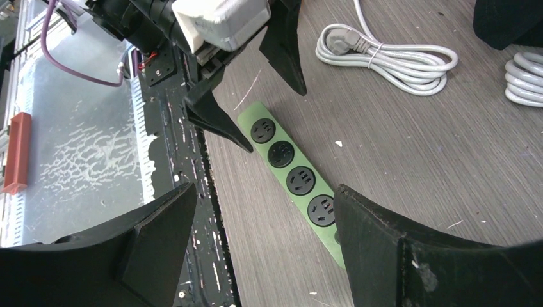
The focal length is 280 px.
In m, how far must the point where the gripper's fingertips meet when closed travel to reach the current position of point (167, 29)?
0.19

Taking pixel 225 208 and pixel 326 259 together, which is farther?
pixel 225 208

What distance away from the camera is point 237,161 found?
1.361 ft

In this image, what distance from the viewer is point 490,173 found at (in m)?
0.28

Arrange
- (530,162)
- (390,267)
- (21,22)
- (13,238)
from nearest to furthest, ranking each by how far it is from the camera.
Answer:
(390,267)
(530,162)
(13,238)
(21,22)

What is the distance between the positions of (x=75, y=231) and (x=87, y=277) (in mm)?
564

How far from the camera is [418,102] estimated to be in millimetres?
332

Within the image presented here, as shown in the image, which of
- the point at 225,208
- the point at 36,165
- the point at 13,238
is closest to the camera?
the point at 225,208

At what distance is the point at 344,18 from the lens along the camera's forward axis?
40.8 cm

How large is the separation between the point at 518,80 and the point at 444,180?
4.73 inches

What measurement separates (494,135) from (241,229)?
1.035 ft

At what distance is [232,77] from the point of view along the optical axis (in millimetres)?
466

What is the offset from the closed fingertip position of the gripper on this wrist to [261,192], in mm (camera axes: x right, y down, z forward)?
(-6, 31, 235)

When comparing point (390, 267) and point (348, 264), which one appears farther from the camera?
point (348, 264)

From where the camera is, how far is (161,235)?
4.04 inches

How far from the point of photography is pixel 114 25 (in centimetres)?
46.3

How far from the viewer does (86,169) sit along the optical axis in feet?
1.81

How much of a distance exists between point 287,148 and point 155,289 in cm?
26.8

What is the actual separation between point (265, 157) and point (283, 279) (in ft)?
0.50

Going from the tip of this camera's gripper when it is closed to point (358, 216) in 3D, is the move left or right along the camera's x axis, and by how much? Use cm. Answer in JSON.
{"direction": "right", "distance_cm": 3.8}

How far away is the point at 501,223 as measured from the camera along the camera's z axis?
0.881 feet

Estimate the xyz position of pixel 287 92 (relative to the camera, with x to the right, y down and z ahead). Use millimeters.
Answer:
(28, -96, 412)

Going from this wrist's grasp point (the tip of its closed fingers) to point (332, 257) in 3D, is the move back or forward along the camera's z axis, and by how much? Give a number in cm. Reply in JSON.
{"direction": "forward", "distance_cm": 14.7}

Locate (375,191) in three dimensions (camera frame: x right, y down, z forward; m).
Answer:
(0.126, 0.041, 0.324)

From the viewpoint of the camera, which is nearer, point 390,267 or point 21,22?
point 390,267

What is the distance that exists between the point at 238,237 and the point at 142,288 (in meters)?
0.30

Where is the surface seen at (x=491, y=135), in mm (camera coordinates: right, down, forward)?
(238, -23, 292)
